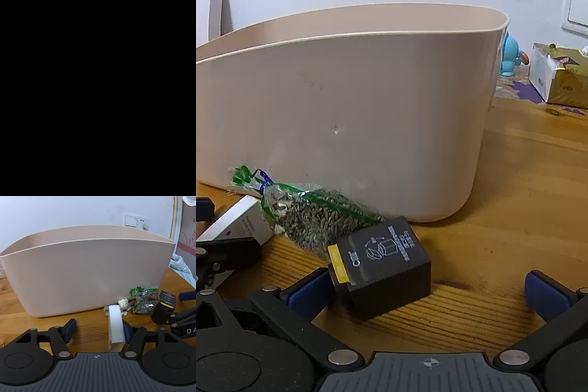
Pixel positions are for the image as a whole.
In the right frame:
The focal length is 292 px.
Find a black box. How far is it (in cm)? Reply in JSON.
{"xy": [382, 263], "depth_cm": 12.7}
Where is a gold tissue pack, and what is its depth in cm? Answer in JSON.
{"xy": [581, 87], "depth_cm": 32.1}
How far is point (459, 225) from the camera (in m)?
0.189
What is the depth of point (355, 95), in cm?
11.3
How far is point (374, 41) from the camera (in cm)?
9.6
